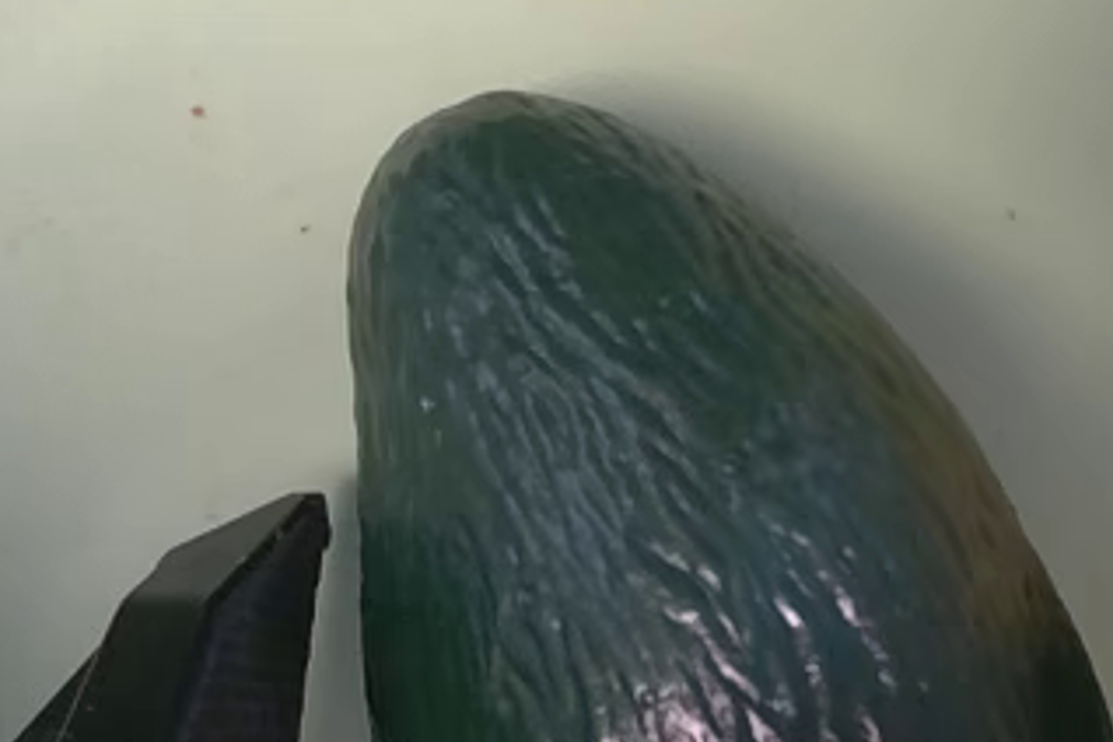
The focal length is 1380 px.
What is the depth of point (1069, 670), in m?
0.10
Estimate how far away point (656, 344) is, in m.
0.10
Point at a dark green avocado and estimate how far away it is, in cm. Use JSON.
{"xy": [743, 729], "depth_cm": 9.0}
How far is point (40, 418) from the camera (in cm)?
12.9
